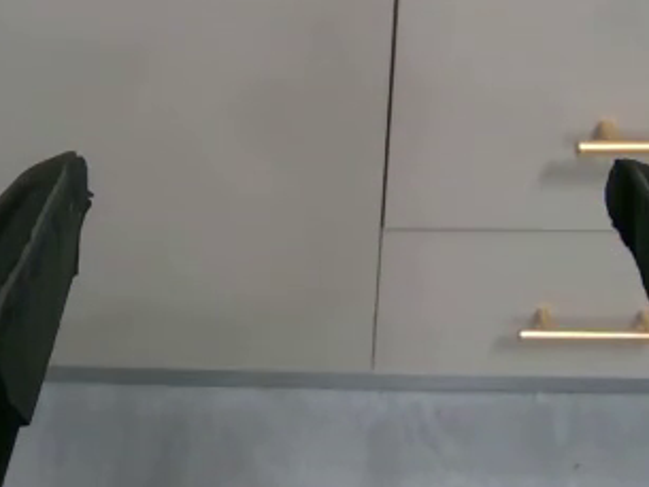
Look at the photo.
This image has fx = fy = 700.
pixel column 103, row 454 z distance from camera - 762 millimetres
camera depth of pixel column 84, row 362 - 732 millimetres
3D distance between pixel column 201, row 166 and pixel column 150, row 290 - 166 millimetres
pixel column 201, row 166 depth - 513 millimetres
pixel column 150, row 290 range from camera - 628 millimetres
